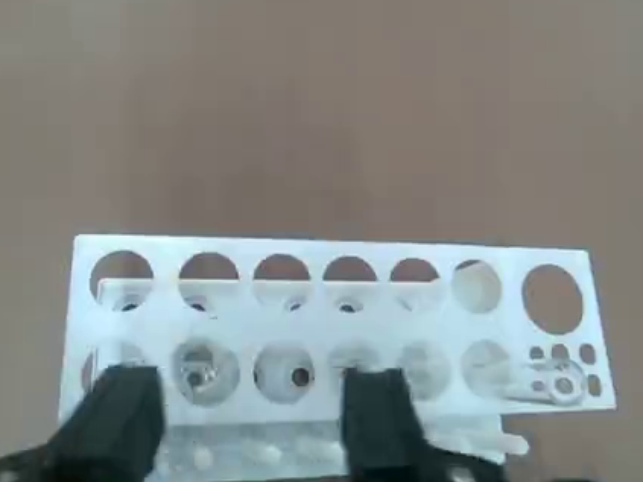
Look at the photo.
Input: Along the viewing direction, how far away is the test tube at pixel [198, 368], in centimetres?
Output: Around 21.5 centimetres.
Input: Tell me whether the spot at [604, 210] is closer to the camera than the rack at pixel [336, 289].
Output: No.
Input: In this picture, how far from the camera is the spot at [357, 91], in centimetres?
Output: Around 37.2 centimetres.
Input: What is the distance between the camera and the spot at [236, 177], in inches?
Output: Around 13.3 inches.
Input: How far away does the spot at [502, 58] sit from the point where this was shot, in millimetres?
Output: Around 408 millimetres.
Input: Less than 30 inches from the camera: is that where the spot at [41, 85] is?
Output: Yes.
